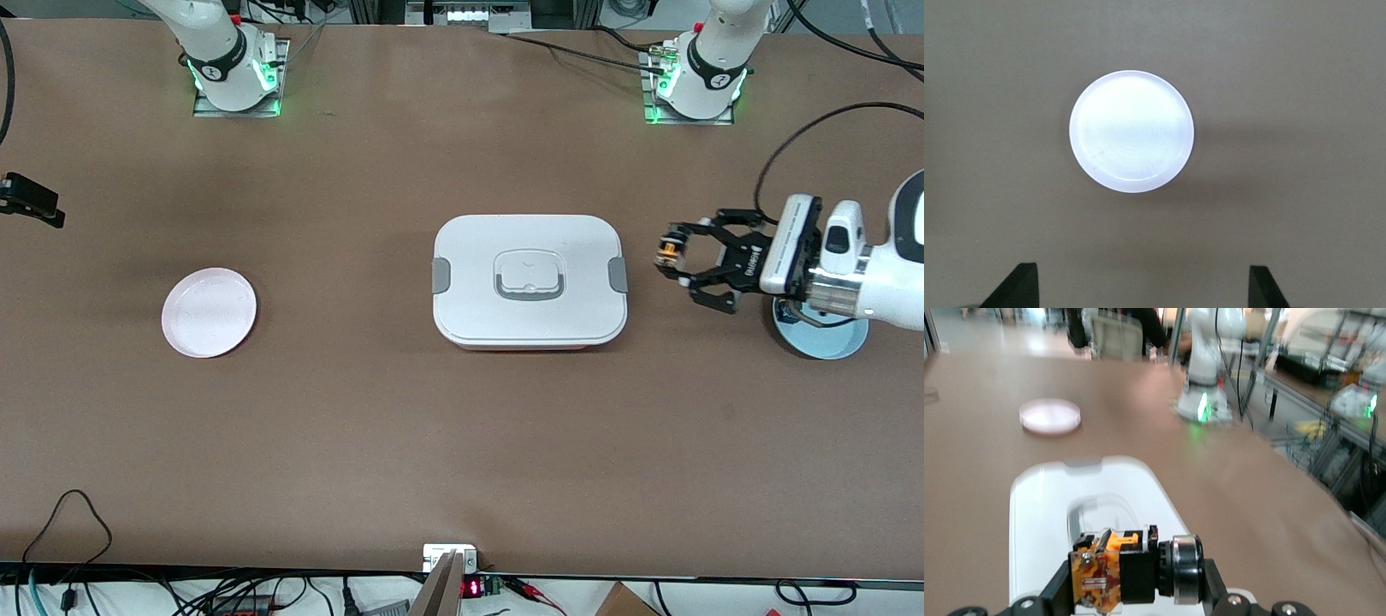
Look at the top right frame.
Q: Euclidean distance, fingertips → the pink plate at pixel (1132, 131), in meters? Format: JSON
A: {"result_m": 0.392}
